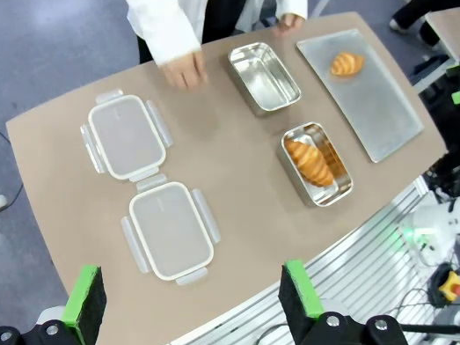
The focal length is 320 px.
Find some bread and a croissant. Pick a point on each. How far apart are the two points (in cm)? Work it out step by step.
Bread: at (347, 63), depth ~ 80.4 cm
Croissant: at (309, 159), depth ~ 69.1 cm
Gap in the image plane ~ 34.5 cm
Depth gap = 80.4 - 69.1 = 11.3 cm
Straight-line distance = sqrt(gap in the image plane**2 + depth gap**2) = sqrt(34.5**2 + 11.3**2) = 36.3 cm
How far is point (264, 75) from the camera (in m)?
0.79
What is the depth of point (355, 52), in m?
0.89
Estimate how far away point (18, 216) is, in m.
1.43
